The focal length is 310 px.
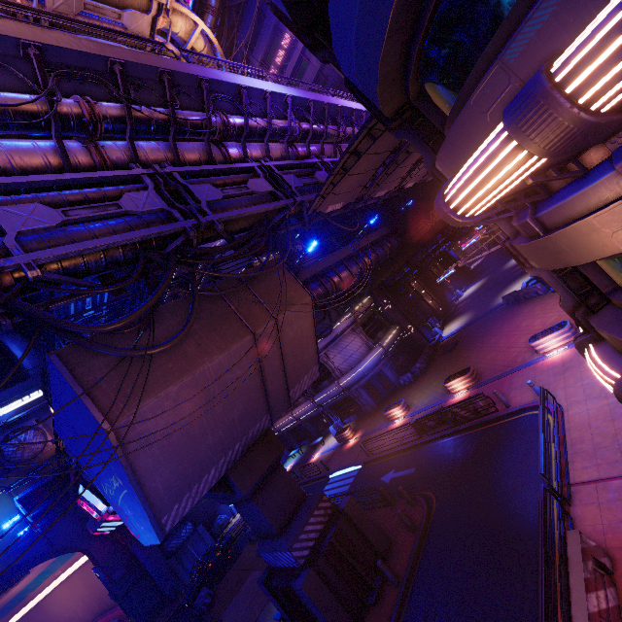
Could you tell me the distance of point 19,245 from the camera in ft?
22.6

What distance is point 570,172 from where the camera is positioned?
4188 millimetres

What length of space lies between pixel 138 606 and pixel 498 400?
119 ft

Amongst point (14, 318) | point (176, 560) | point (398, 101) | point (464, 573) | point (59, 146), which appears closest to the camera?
point (398, 101)

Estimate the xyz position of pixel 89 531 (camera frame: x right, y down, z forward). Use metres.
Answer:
(-20.15, 20.06, 28.34)

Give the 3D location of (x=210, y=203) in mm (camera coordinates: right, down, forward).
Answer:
(-3611, -3855, 11164)

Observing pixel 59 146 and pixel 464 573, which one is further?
pixel 464 573

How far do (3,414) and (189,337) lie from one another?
3526 cm

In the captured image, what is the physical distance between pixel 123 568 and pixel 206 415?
31.3 m

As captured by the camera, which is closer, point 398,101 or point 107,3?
point 398,101

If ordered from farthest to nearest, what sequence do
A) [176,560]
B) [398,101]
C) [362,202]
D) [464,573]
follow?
[176,560] > [362,202] > [464,573] > [398,101]

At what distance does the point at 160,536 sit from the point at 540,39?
14573 mm

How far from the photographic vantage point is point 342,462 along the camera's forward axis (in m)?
26.2

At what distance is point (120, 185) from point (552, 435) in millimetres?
18217

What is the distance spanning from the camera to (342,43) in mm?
5789

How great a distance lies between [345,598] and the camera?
11891 mm

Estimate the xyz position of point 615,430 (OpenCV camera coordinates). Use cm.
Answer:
(1035, 404, 1056)

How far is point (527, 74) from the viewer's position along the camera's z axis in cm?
381

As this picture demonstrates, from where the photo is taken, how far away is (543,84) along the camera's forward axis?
10.5 ft

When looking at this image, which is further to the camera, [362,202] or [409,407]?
[409,407]

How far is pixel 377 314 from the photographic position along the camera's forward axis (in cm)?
3581

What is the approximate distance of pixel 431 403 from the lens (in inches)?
899

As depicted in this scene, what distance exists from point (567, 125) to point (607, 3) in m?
1.16
